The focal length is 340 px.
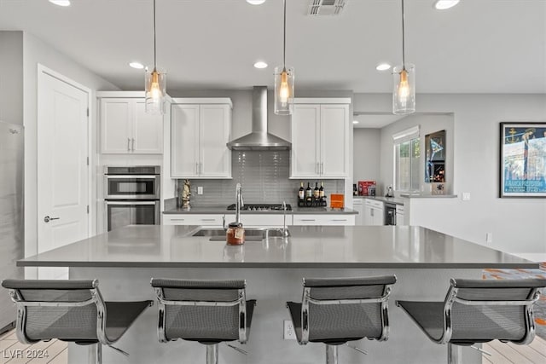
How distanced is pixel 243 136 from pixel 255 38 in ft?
5.25

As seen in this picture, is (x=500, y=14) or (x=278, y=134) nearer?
(x=500, y=14)

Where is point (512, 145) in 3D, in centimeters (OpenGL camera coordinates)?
(365, 56, -512)

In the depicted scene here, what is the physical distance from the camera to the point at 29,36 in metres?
3.06

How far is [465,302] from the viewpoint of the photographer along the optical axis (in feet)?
4.58

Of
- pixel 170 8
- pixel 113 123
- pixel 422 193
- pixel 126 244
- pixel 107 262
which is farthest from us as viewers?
pixel 422 193

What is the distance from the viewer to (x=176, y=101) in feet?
14.8

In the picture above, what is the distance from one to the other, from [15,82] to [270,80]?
8.92ft

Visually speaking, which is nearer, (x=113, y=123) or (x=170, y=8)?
(x=170, y=8)

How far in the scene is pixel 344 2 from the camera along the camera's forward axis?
7.97 ft

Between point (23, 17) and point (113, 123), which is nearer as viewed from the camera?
point (23, 17)

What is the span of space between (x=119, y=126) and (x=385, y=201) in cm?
457

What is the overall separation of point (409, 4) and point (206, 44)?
1.85 metres

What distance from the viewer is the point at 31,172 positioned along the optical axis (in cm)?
302

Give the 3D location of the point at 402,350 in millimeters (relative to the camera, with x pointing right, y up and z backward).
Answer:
(771, -1007, -2006)

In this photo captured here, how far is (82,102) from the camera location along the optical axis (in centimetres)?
386

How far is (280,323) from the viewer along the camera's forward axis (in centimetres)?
200

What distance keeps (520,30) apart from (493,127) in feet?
8.11

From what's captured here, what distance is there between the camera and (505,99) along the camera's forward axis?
16.8 ft

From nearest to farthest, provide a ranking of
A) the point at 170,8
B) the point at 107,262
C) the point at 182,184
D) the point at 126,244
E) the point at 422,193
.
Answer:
1. the point at 107,262
2. the point at 126,244
3. the point at 170,8
4. the point at 182,184
5. the point at 422,193

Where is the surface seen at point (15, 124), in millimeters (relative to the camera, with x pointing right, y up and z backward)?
(-2247, 507, -2939)

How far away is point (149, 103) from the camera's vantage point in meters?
2.20

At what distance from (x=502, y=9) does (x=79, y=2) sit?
3.27 metres
